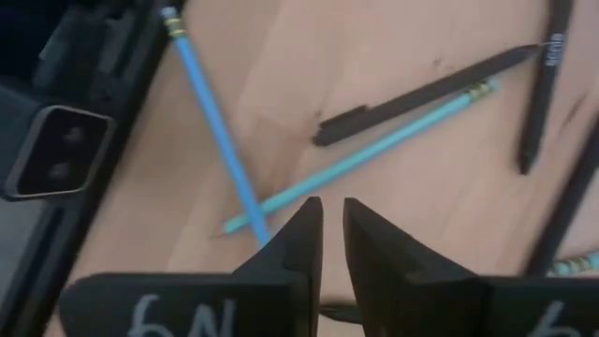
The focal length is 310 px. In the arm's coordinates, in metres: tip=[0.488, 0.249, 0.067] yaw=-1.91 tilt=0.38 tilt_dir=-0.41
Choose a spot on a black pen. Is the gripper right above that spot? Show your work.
Black pen: pixel (549, 61)
Where the gripper would land: (314, 200)
Error right in the picture ≈ 0.135 m
Error up in the picture ≈ 0.080 m
Picture right, in the arm's axes = (cos(yaw), sin(yaw)) = (cos(-1.91), sin(-1.91)) = (-0.333, -0.943)
Picture up, in the arm's axes = (-sin(yaw), cos(yaw)) = (0.943, -0.333)
Move = error right × picture right + error up × picture up = 0.135 × (-0.333, -0.943) + 0.080 × (0.943, -0.333) = (0.030, -0.154) m
New position = tip + move = (0.488, 0.249) + (0.030, -0.154) = (0.518, 0.095) m
Distance to move = √(0.030² + (-0.154)²) = 0.157 m
Lined up (within 0.02 m)? 0.157 ≥ 0.02, so no
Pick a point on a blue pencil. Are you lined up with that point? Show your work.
Blue pencil: pixel (321, 178)
Where the gripper would land: (314, 200)
Error right in the picture ≈ 0.003 m
Error up in the picture ≈ 0.013 m
Picture right, in the arm's axes = (cos(yaw), sin(yaw)) = (cos(-1.91), sin(-1.91)) = (-0.333, -0.943)
Picture up, in the arm's axes = (-sin(yaw), cos(yaw)) = (0.943, -0.333)
Move = error right × picture right + error up × picture up = 0.003 × (-0.333, -0.943) + 0.013 × (0.943, -0.333) = (0.011, -0.007) m
New position = tip + move = (0.488, 0.249) + (0.011, -0.007) = (0.499, 0.242) m
Distance to move = √(0.011² + (-0.007)²) = 0.013 m
Lined up (within 0.02 m)? 0.013 < 0.02, so yes
